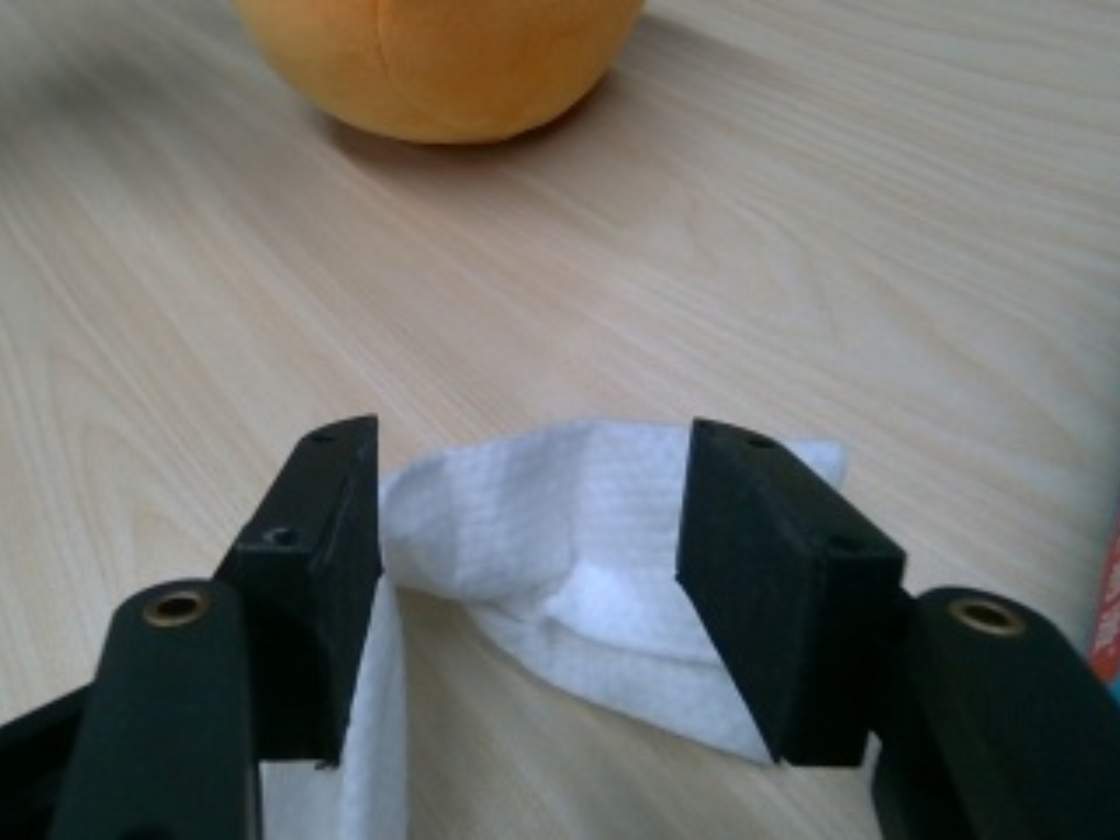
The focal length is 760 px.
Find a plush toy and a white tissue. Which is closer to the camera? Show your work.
Plush toy: pixel (435, 71), depth ≈ 21.4 cm
White tissue: pixel (533, 516), depth ≈ 14.6 cm
Comparison: 14.6 < 21.4
Closer to the camera: white tissue
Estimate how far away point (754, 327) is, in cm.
19.7
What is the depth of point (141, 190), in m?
0.30
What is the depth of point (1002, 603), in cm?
6.6
